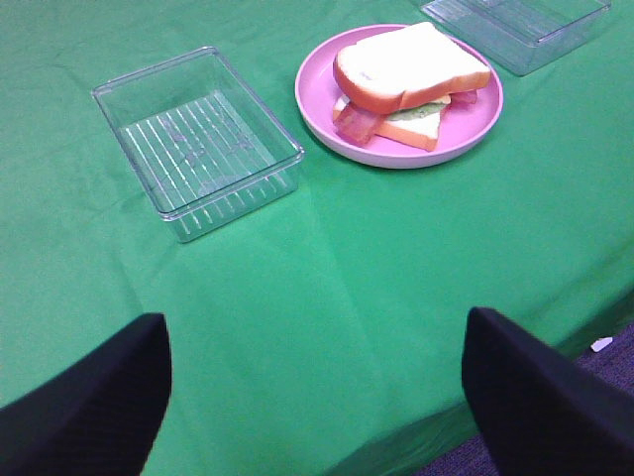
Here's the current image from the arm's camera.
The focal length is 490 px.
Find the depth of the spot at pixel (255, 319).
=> 15.0 in
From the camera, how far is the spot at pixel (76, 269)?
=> 16.2 in
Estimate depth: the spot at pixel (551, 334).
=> 15.0 in
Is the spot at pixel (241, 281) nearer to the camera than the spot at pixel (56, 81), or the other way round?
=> The spot at pixel (241, 281)
